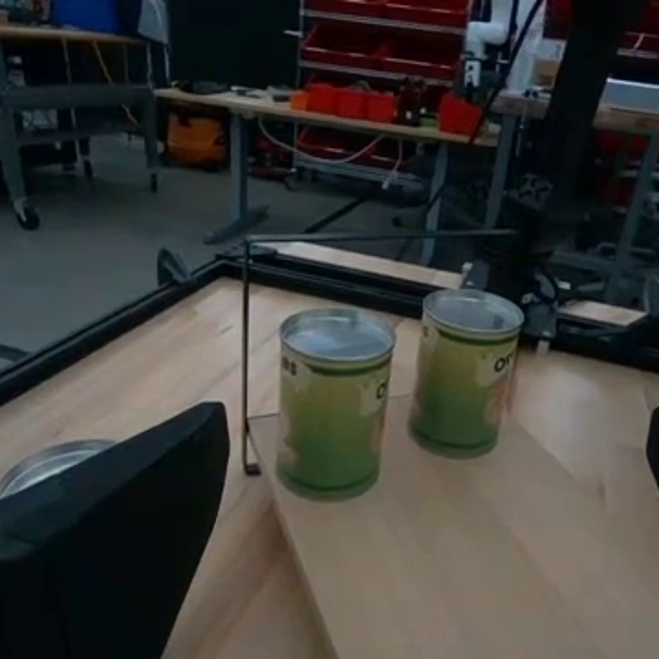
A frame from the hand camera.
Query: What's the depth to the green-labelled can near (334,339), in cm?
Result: Depth: 33.7 centimeters.
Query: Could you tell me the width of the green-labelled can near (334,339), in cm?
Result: Approximately 6.0 centimeters.
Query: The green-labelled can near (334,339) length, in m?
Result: That's around 0.114 meters.
